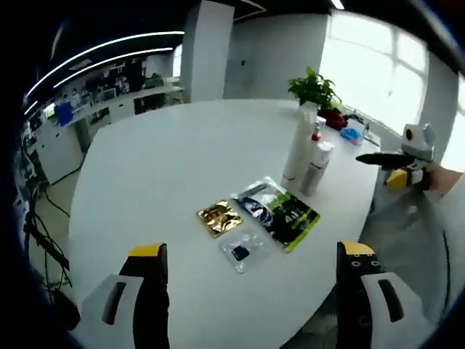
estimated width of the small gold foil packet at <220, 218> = 5.8 centimetres
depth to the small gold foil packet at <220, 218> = 26.6 centimetres
